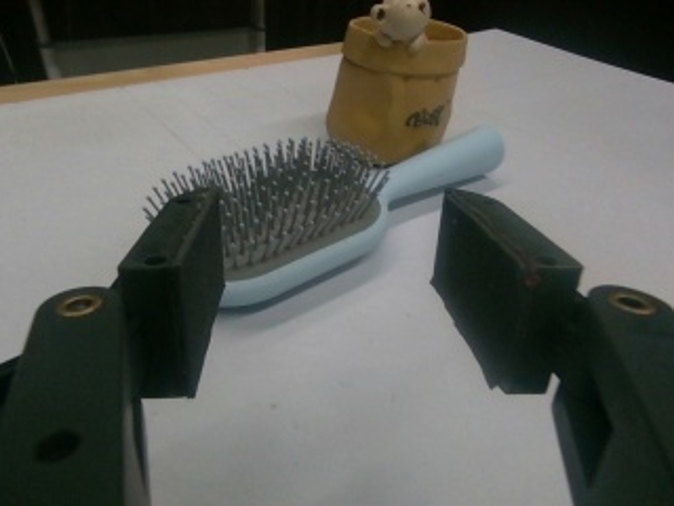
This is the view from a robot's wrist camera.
Q: Determine whether the spot at pixel <525, 161> is positioned at a distance of less than 60 centimeters from the camera.
A: yes
Q: Estimate the depth separation of the pouch at <401, 87> relative to the hairbrush at <304, 216>. [centimetres] Answer in a sentence.
A: Seen from the camera, the pouch at <401, 87> lies further off than the hairbrush at <304, 216> by about 7 centimeters.
Q: Distance of the spot at pixel <531, 133> from the lens? [centimetres] Answer in a sentence.
A: The distance from the camera to the spot at pixel <531, 133> is 38 centimeters.
Q: Please compute the straight-line distance between the hairbrush at <304, 216> and the pouch at <401, 87>. [centimetres] Answer in a sentence.
A: The hairbrush at <304, 216> and the pouch at <401, 87> sit about 12 centimeters from each other.
